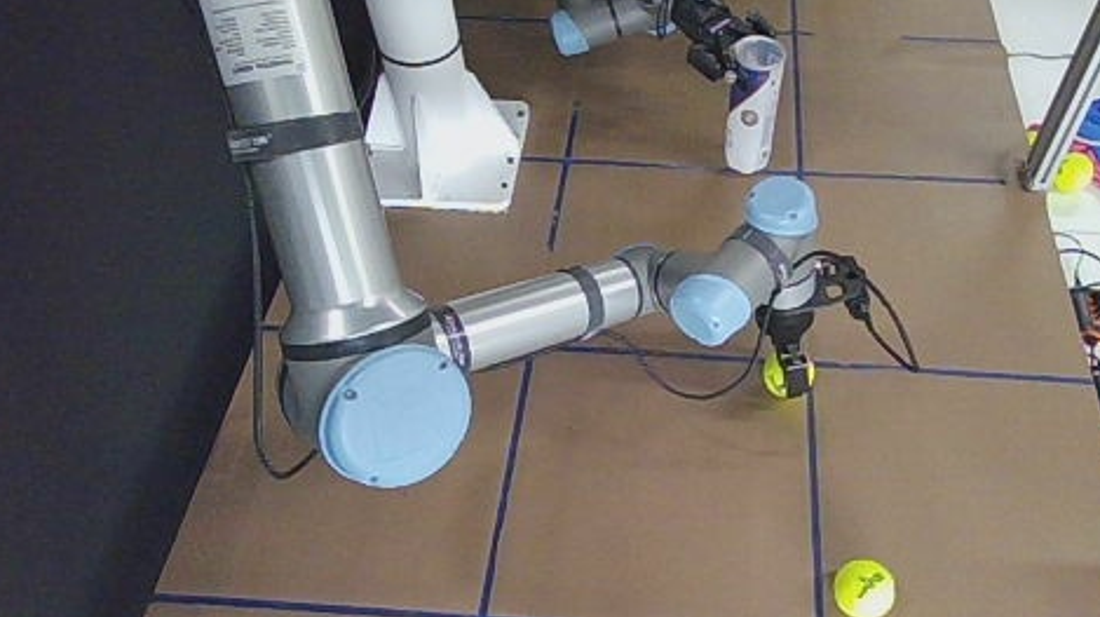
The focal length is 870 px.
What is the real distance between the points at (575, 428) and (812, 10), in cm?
107.2
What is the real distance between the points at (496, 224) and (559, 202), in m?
0.11
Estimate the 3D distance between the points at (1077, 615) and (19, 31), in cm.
129.5
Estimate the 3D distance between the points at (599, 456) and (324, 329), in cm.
55.3
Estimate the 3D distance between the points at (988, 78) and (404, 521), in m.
1.31
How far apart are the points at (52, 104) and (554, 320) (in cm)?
56.9
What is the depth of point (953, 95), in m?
1.58
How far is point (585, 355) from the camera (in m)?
1.24
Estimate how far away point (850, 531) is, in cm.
108.5
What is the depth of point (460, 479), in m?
1.13
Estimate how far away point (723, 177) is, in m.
1.46
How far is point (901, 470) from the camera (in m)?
1.14
